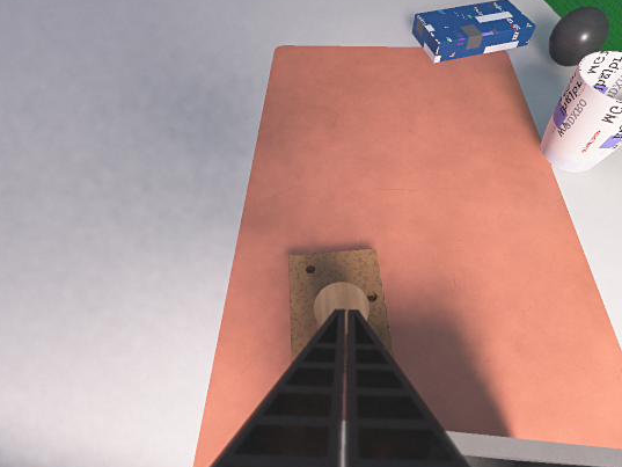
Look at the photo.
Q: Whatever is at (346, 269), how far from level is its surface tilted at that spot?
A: approximately 0 degrees
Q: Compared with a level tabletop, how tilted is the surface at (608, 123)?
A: approximately 87 degrees
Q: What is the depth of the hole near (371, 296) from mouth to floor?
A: approximately 0.007 m
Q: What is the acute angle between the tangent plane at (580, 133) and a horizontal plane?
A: approximately 84 degrees
